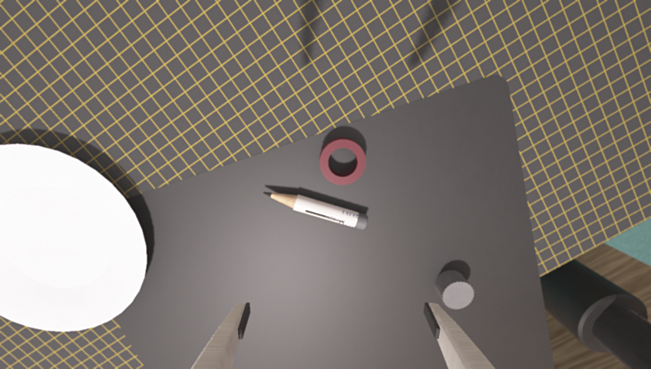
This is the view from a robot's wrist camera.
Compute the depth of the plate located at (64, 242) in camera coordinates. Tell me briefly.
The depth at the plate located at (64, 242) is 36.5 cm.
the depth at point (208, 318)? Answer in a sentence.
From where the picture was taken, point (208, 318) is about 40.3 cm away.
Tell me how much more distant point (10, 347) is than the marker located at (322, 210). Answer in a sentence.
In this image, point (10, 347) is behind the marker located at (322, 210) by roughly 5.9 cm.
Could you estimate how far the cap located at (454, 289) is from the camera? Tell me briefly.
The depth at the cap located at (454, 289) is 37.0 cm.
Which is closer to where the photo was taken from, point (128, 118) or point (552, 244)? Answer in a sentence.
Checking point (128, 118) against point (552, 244), the one with less depth is point (128, 118).
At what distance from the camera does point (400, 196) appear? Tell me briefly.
Point (400, 196) has a depth from the camera of 36.5 cm.
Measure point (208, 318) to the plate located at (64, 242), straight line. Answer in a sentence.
Measured in 3D, the distance from point (208, 318) to the plate located at (64, 242) is 19.3 cm.
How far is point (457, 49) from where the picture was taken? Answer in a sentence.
From the viewpoint of this photo, point (457, 49) is 32.4 cm away.
